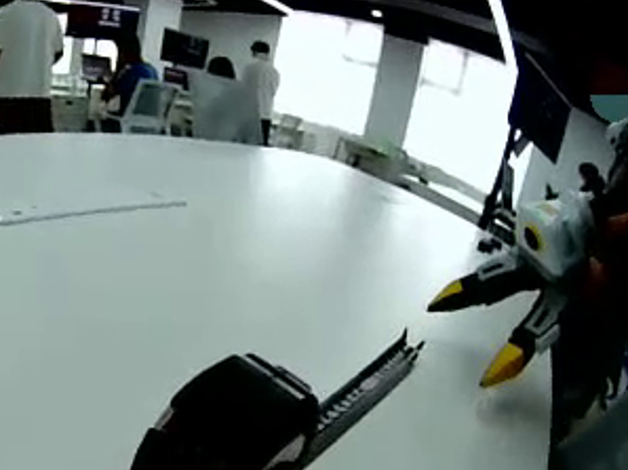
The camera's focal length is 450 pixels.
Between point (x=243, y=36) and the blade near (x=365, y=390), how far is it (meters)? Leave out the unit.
7.24
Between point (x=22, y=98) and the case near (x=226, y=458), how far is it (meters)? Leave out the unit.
3.03
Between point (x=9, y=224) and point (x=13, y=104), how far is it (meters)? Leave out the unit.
2.61
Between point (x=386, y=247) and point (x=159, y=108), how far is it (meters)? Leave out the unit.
2.61
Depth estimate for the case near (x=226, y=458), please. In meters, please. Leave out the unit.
0.14
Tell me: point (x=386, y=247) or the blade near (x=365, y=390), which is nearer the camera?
blade near (x=365, y=390)
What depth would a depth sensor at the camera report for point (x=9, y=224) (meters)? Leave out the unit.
0.41
